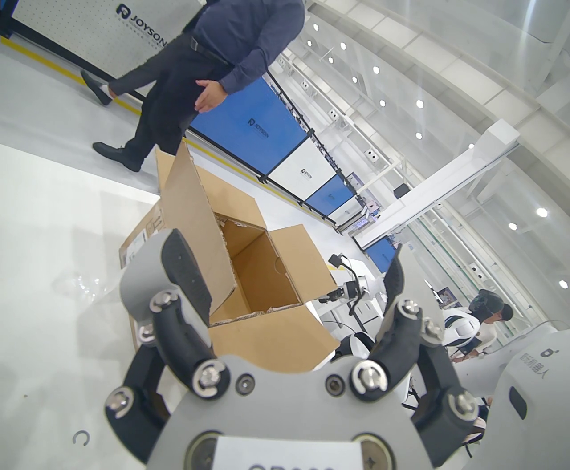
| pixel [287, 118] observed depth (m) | 2.92 |
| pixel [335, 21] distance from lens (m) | 6.45 |
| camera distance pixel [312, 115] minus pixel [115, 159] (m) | 5.26 |
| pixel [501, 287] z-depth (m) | 6.56 |
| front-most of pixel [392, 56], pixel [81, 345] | pixel [81, 345] |
